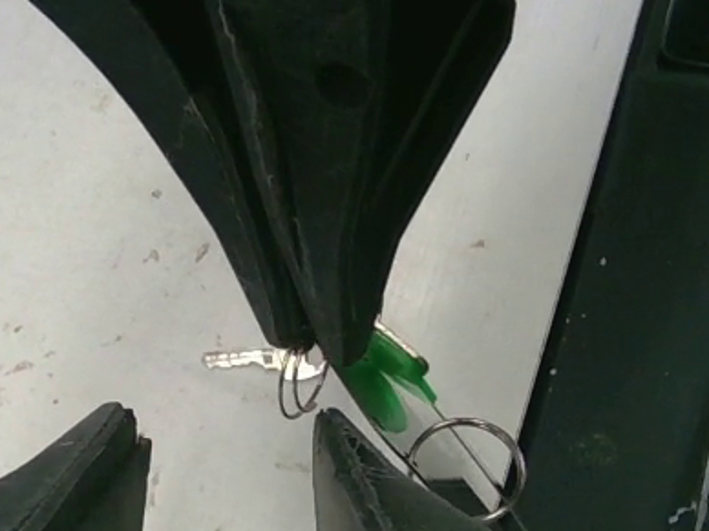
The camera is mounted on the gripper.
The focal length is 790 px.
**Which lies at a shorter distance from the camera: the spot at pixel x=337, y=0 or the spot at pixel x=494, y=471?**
spot at pixel x=337, y=0

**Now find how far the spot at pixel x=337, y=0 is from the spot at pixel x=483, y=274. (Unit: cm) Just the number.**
26.6

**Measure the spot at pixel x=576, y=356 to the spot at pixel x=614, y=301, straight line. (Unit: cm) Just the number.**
3.1

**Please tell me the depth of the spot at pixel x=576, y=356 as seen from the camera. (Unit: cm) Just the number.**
32.9

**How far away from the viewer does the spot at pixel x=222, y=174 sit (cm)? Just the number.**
13.5

